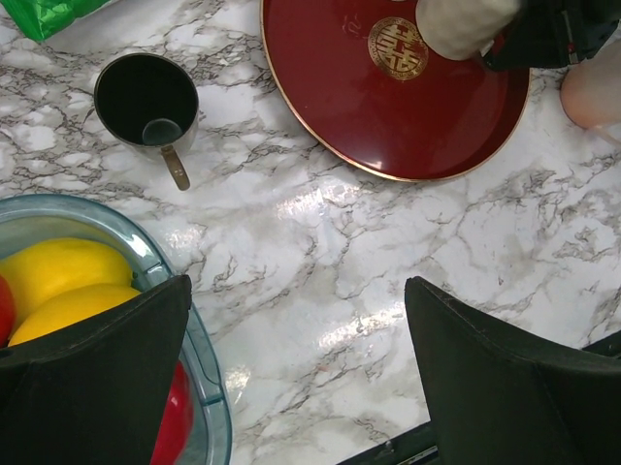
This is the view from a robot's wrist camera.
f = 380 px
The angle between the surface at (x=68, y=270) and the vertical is 71°.
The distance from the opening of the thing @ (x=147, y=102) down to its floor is 82 mm.
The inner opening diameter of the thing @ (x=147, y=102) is 61 mm.
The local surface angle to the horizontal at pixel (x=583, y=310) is 0°.
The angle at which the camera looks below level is 75°.
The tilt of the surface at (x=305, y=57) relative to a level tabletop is 1°.
